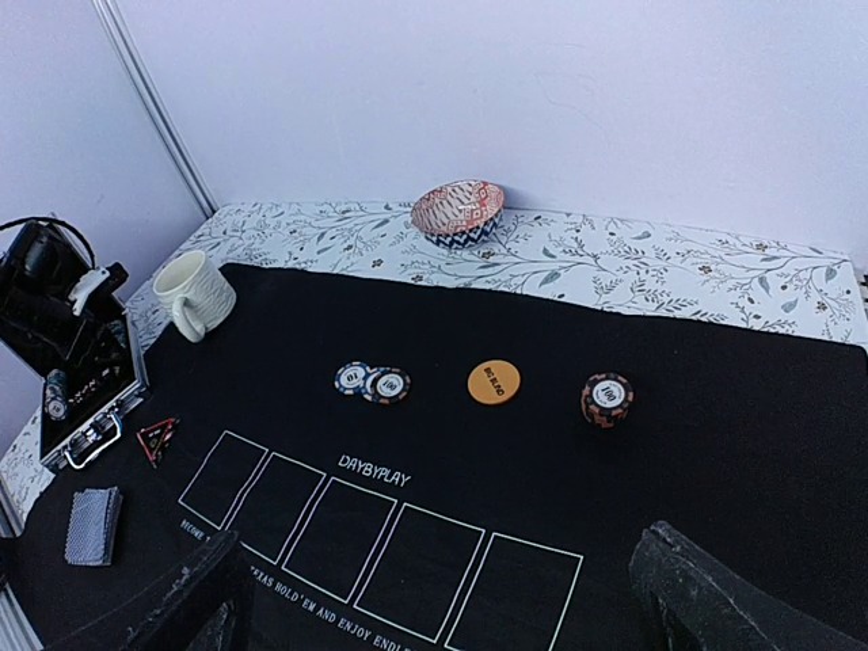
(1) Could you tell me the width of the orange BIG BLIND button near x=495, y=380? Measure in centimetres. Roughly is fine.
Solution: Approx. 5 cm.
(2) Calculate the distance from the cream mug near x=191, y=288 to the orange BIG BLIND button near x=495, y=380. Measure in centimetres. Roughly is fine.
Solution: Approx. 41 cm.
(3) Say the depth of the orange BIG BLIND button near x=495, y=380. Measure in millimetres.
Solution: Approx. 419 mm.
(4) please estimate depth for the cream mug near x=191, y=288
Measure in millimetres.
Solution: Approx. 545 mm.
